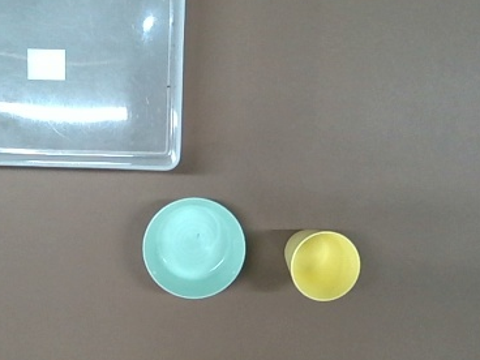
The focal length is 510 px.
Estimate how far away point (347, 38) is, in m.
0.598
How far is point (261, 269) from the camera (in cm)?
63.6
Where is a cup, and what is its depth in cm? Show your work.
Position in the image: (326, 266)
Edge pixels: (286, 266), (360, 266)
Apparent size = 360 - 286 = 74 px
Physical size ≈ 8.3 cm
Distance from the camera = focal length * physical size / apparent size = 510 * 8.3 / 74 = 57.2 cm
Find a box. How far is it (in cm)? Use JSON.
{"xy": [26, 45], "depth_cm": 60.1}
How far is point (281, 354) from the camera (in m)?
0.649
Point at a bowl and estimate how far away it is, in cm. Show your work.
Position in the image: (196, 247)
Edge pixels: (142, 248), (245, 248)
Apparent size = 245 - 142 = 103 px
Physical size ≈ 12.5 cm
Distance from the camera = focal length * physical size / apparent size = 510 * 12.5 / 103 = 61.9 cm
